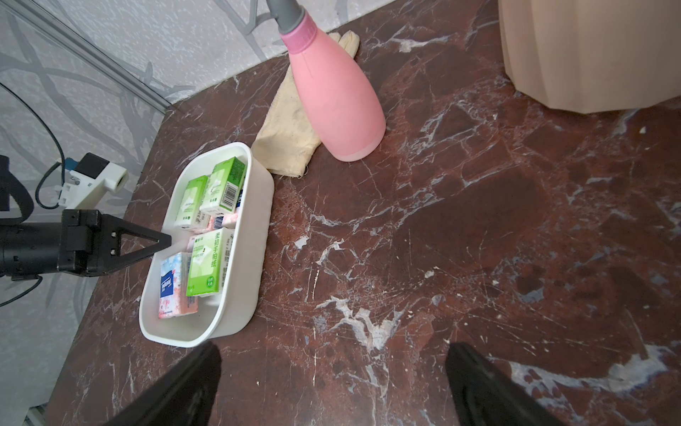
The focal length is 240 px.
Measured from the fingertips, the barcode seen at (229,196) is 27.9 cm away.
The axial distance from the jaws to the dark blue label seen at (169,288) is 17.4 cm.
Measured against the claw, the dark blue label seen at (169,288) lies left.
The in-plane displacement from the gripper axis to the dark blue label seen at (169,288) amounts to 21.5 cm left and 13.1 cm down.
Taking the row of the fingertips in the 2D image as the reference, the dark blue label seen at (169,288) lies above it.
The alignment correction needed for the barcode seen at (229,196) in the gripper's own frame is 14.3 cm left and 3.7 cm down.
